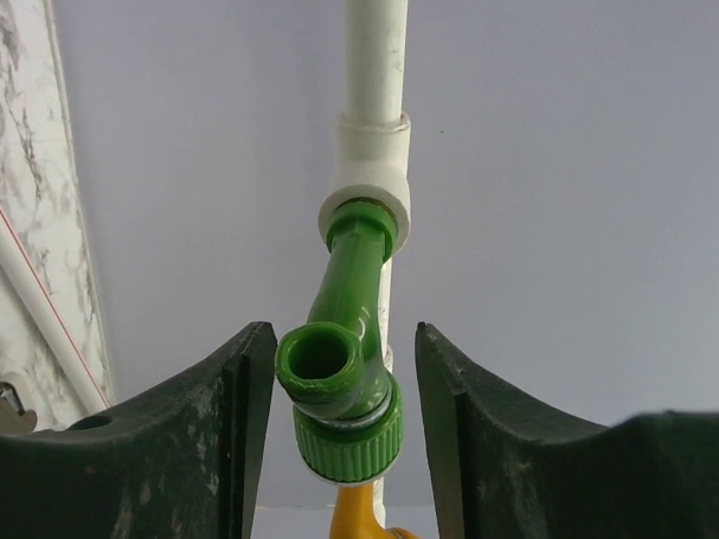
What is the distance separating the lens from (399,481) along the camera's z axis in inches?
30.89

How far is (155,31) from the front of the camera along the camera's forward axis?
23.09 inches

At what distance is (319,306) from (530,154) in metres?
0.561

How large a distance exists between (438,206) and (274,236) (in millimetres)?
235

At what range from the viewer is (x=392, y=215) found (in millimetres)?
183

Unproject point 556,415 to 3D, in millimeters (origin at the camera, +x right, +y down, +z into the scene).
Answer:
(31, 23, 74)

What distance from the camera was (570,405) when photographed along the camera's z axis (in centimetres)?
72.5

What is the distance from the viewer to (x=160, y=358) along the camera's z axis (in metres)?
0.719

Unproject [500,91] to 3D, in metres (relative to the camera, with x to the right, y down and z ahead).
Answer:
(0.182, -0.229, 0.595)

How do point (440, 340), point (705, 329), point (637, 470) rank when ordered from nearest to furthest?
point (637, 470) < point (440, 340) < point (705, 329)

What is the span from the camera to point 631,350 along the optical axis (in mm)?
695

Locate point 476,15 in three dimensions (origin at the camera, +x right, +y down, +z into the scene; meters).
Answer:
(0.146, -0.315, 0.571)

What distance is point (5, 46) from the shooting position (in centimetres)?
49.3

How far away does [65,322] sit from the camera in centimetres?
60.0

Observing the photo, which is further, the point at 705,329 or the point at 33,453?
the point at 705,329

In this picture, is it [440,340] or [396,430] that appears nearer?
[440,340]

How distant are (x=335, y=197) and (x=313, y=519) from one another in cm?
74.3

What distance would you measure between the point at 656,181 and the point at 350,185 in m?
0.606

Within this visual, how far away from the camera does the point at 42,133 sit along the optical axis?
1.812 feet

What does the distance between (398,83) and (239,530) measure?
0.542 feet

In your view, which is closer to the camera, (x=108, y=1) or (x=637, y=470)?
(x=637, y=470)

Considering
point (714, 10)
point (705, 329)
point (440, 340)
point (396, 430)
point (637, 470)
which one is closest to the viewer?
point (637, 470)

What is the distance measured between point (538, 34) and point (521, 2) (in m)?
0.043
